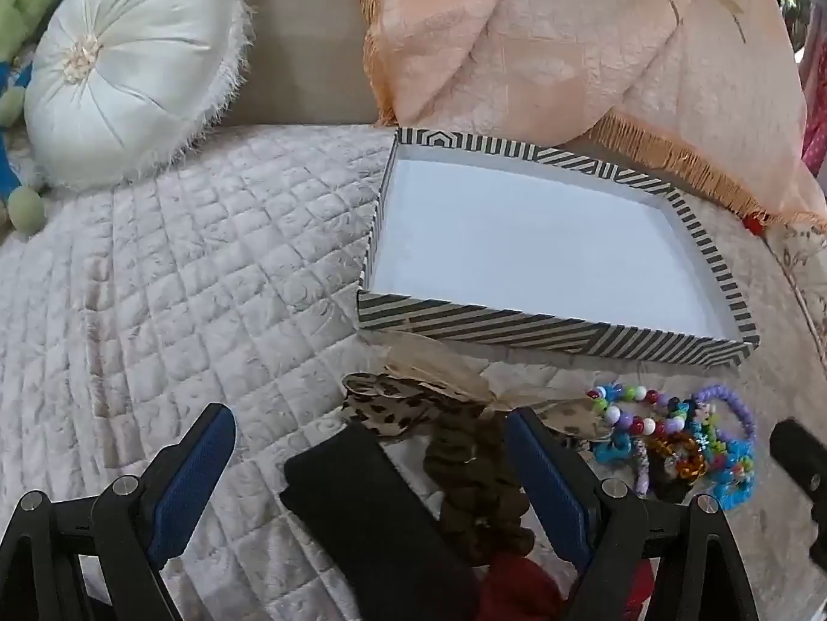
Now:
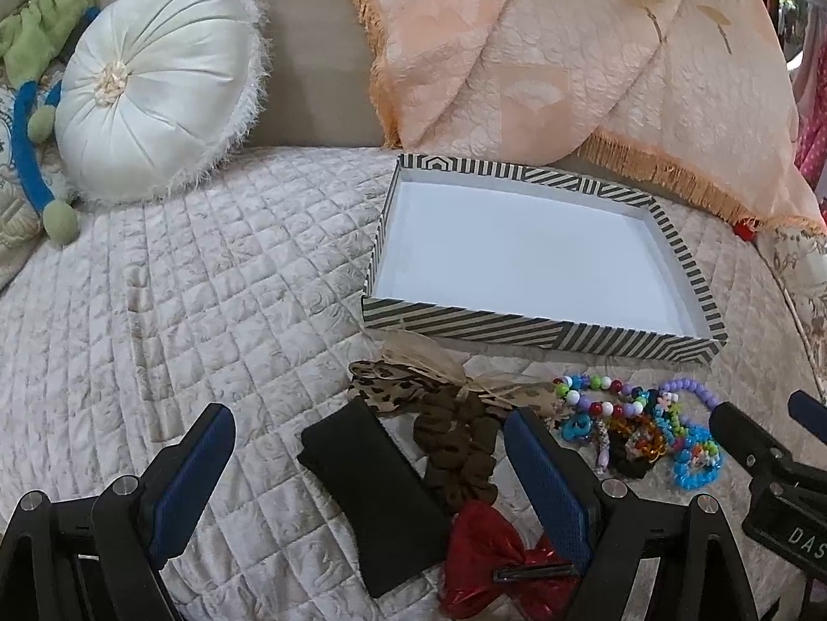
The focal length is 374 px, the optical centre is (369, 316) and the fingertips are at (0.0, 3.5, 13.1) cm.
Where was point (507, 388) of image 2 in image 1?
[539, 406]
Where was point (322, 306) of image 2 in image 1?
[309, 302]
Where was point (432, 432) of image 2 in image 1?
[450, 462]
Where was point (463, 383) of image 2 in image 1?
[487, 401]
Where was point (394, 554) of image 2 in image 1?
[404, 613]
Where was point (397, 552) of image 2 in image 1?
[409, 612]
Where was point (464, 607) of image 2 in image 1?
out of view
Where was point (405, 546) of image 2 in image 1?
[419, 604]
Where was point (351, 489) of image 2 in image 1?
[349, 534]
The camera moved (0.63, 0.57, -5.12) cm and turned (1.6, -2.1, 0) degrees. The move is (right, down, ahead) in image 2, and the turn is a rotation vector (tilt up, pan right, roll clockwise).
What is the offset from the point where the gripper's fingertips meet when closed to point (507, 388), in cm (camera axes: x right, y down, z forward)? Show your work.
Match in image 1: (539, 406)
Lens distortion: too large to triangulate
Estimated depth: about 21.6 cm
Right of the camera: about 8.5 cm
Down from the camera: about 4.4 cm
Offset = (right, down, depth) - fingertips = (8.5, 4.4, 21.6) - (0.0, 3.5, 13.1) = (8.5, 0.9, 8.5) cm
Between the fingers? no
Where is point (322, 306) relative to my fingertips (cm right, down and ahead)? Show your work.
Match in image 1: (309, 302)
Lens distortion: small
With the camera's turn undone = (309, 302) rotated by (-1.6, 2.1, 0) degrees = (323, 312)
Parallax in y = 312 - 306 = 6 px, too small to triangulate
Estimated depth: about 30.3 cm
Right of the camera = (x - centre x) * depth / focal length = (322 - 369) * 30.3 / 374 = -3.8 cm
Down from the camera = (y - centre y) * depth / focal length = (306 - 316) * 30.3 / 374 = -0.8 cm
Offset = (right, down, depth) - fingertips = (-3.8, -0.8, 30.3) - (0.0, 3.5, 13.1) = (-3.8, -4.3, 17.2) cm
Between the fingers? no
